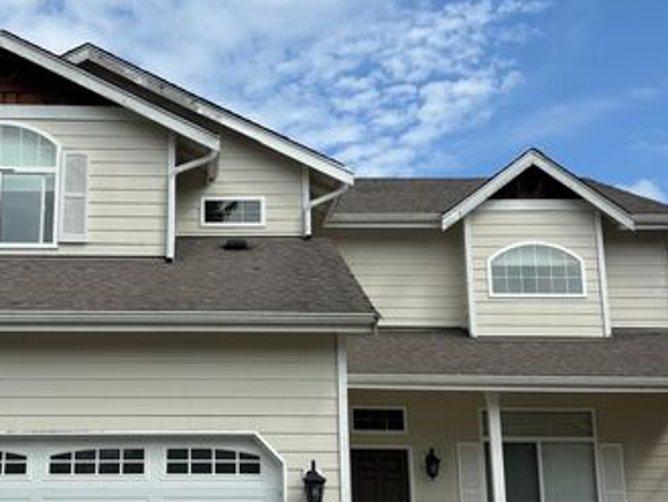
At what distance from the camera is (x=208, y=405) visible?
9335mm

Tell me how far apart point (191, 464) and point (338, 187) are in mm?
5212

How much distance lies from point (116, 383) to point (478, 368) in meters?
5.14

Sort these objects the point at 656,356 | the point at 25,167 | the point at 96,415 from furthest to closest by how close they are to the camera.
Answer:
the point at 656,356, the point at 25,167, the point at 96,415

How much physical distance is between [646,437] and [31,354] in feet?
30.3

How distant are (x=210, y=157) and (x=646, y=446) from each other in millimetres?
7735

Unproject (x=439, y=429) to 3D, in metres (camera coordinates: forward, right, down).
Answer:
(13.59, 1.51, 2.59)

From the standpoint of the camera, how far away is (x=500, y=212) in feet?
48.0

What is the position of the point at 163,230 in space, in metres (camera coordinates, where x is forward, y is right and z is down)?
(11.11, -2.07, -0.25)

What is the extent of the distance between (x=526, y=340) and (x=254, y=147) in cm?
489

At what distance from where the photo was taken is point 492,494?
528 inches

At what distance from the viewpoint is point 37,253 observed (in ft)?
35.1

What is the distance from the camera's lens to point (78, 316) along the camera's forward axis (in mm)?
8956

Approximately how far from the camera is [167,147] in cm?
1137

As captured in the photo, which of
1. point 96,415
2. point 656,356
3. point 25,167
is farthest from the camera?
point 656,356

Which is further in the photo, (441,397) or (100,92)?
(441,397)

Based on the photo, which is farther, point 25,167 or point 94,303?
point 25,167

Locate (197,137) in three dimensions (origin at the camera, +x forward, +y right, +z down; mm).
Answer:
(11325, -1671, -1394)

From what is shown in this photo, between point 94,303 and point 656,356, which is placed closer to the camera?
point 94,303

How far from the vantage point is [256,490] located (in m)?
9.24

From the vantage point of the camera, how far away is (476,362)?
1265cm

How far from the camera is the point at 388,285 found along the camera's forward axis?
1462 cm

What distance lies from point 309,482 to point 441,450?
4.87 meters
